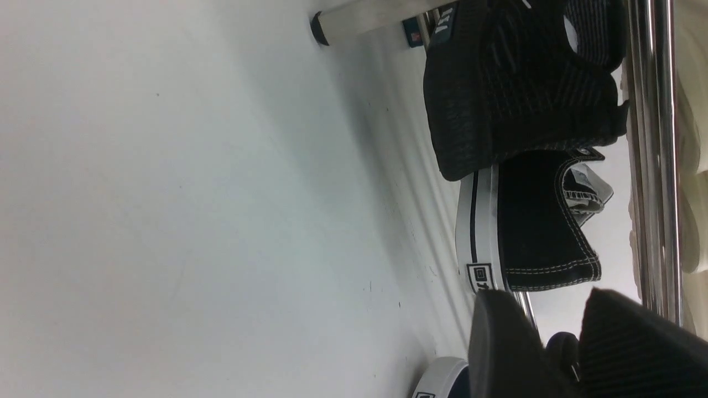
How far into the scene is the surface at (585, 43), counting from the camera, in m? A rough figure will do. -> The surface at (585, 43) sits about 0.34 m away.
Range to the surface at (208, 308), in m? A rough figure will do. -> Maybe 0.21 m.
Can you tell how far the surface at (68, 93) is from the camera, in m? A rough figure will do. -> The surface at (68, 93) sits about 0.17 m away.
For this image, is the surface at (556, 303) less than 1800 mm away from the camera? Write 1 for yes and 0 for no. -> 1
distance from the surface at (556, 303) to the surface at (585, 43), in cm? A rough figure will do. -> I get 68 cm.
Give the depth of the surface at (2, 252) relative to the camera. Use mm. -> 141 mm or so.
